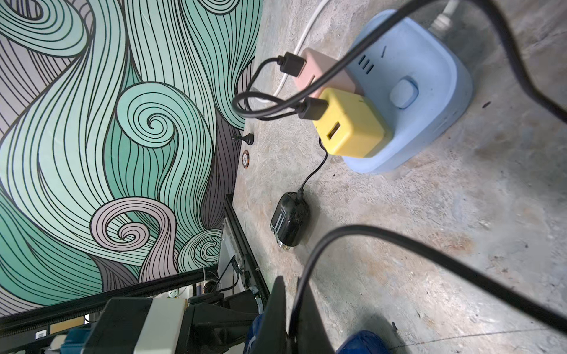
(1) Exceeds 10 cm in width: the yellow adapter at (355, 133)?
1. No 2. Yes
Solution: 1
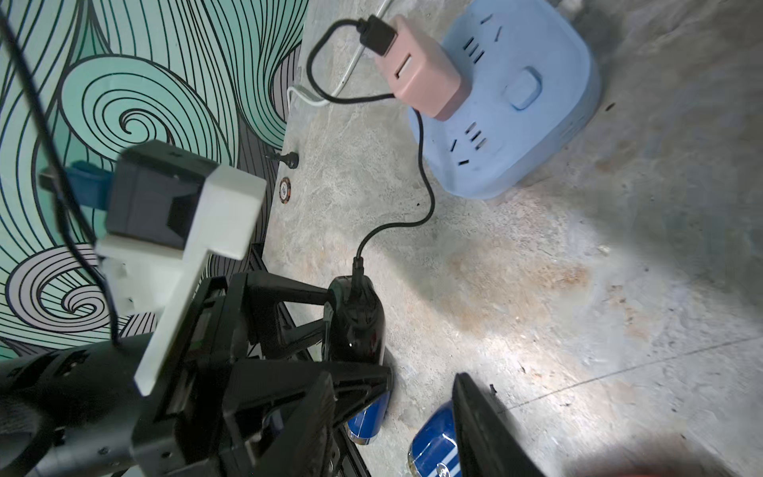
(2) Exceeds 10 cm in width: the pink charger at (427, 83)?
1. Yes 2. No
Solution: 2
